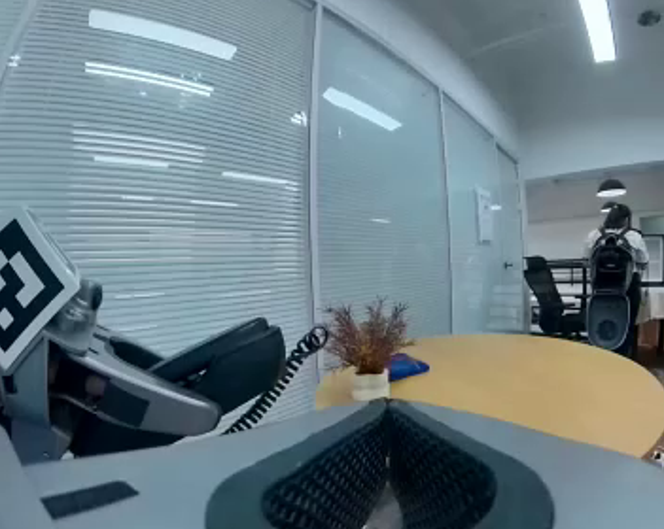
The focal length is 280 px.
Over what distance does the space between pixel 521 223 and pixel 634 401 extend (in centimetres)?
304.4

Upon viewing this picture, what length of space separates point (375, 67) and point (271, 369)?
167.4 cm

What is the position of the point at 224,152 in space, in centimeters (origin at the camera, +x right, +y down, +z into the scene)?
(-37.6, -37.7, 94.0)

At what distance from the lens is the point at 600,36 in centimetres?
118.8

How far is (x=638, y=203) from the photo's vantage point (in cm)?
263.2

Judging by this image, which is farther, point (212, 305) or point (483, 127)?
point (483, 127)

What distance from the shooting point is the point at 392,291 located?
142.0 cm

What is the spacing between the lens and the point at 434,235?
5.498ft

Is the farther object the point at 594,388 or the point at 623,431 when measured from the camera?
the point at 594,388

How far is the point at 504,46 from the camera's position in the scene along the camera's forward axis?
7.469ft

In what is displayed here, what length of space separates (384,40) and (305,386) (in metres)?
1.88

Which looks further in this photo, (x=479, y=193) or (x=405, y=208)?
(x=479, y=193)

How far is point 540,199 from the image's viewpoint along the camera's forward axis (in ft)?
12.44

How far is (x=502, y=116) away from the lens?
2.61 m

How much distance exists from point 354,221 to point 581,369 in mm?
1049

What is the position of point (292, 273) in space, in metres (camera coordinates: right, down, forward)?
(-0.150, 0.032, 1.091)

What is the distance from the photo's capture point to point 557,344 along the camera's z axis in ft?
2.82

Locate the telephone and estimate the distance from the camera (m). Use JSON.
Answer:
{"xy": [212, 350], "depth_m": 0.211}
